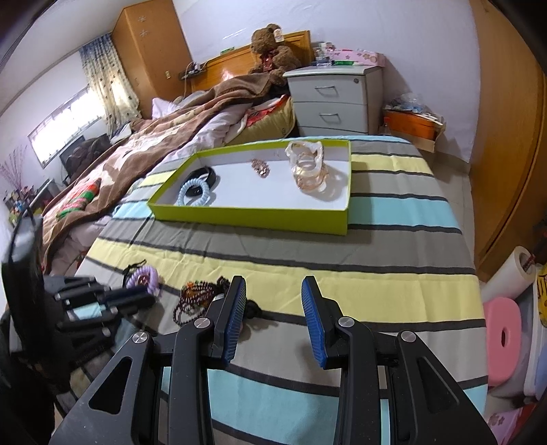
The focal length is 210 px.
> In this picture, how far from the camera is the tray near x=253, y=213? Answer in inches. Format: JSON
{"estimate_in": 8.3}
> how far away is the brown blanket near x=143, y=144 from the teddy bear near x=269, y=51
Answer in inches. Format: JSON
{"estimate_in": 36.1}
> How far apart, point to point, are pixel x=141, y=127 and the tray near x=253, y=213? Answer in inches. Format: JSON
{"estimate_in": 82.5}
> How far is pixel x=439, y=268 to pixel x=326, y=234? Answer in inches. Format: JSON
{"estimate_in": 4.7}
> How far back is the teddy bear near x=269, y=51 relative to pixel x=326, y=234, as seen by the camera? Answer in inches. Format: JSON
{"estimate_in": 27.3}
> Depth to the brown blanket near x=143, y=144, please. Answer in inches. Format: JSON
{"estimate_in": 39.2}
